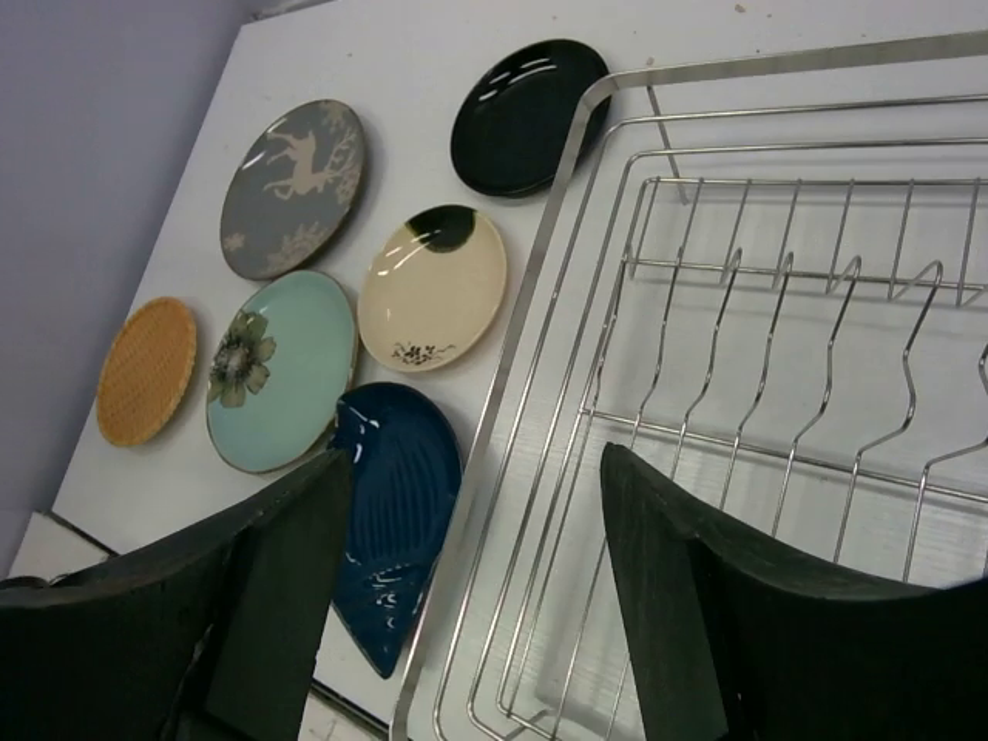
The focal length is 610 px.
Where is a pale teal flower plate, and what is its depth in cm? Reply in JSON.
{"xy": [286, 354], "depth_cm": 59.2}
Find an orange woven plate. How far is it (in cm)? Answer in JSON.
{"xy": [148, 363], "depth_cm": 70.8}
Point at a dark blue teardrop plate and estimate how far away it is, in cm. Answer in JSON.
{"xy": [395, 436], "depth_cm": 47.5}
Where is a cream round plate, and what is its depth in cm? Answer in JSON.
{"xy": [437, 278], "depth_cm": 52.7}
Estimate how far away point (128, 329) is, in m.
0.734
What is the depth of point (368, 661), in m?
0.424
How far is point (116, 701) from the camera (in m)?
0.060
